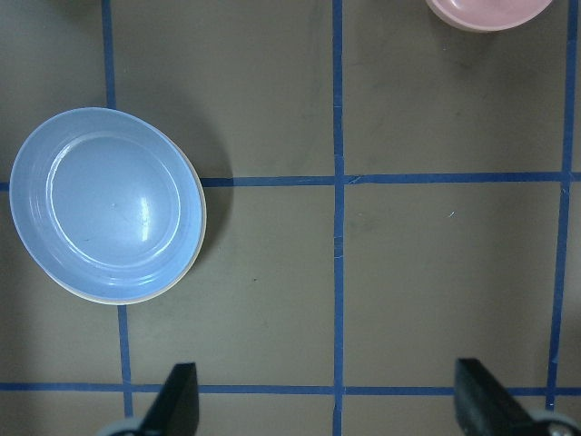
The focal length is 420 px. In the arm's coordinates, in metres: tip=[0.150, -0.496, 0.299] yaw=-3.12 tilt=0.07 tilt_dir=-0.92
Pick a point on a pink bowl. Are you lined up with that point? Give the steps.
Pink bowl: pixel (475, 15)
Where the gripper would land: (316, 257)
Gap right in the picture ≈ 0.160 m
Gap up in the picture ≈ 0.244 m
Picture right, in the arm's axes = (cos(yaw), sin(yaw)) = (cos(-3.12), sin(-3.12)) = (-1.000, -0.022)
Picture up, in the arm's axes = (-sin(yaw), cos(yaw)) = (0.022, -1.000)
Move = gap right · picture right + gap up · picture up = 0.160 · (-1.000, -0.022) + 0.244 · (0.022, -1.000) = (-0.155, -0.248) m
Goal = tip + move = (0.150, -0.496) + (-0.155, -0.248) = (-0.005, -0.744) m
Length of the move = √((-0.155)² + (-0.248)²) = 0.292 m
Lined up (within 0.02 m)? 0.292 ≥ 0.02, so no
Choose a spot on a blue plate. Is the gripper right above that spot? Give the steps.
Blue plate: pixel (107, 204)
Where the gripper would land: (316, 257)
Gap right in the picture ≈ -0.230 m
Gap up in the picture ≈ 0.063 m
Picture right, in the arm's axes = (cos(yaw), sin(yaw)) = (cos(-3.12), sin(-3.12)) = (-1.000, -0.022)
Picture up, in the arm's axes = (-sin(yaw), cos(yaw)) = (0.022, -1.000)
Move = gap right · picture right + gap up · picture up = -0.230 · (-1.000, -0.022) + 0.063 · (0.022, -1.000) = (0.231, -0.058) m
Goal = tip + move = (0.150, -0.496) + (0.231, -0.058) = (0.381, -0.554) m
Length of the move = √(0.231² + (-0.058)²) = 0.238 m
Lined up (within 0.02 m)? 0.238 ≥ 0.02, so no
